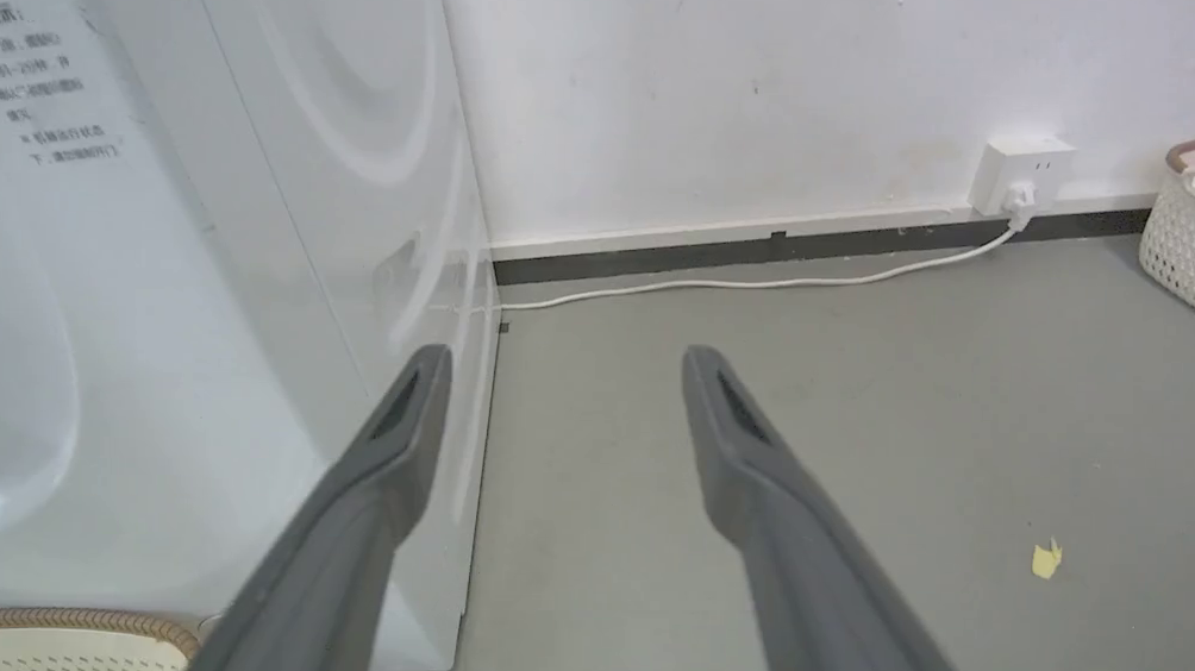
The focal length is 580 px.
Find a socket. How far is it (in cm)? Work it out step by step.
Pixel: (1023, 160)
Opposite edges: (976, 176), (1070, 176)
Size in the image = 1070 - 976 = 94 px
True size ≈ 11.8 cm
Distance = focal length · true size / size in the image = 580 · 11.8 / 94 = 72.8 cm
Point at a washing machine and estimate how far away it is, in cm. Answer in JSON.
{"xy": [139, 225], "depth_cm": 19.2}
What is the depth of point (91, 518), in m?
0.309
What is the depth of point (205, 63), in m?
0.195
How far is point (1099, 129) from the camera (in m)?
0.719
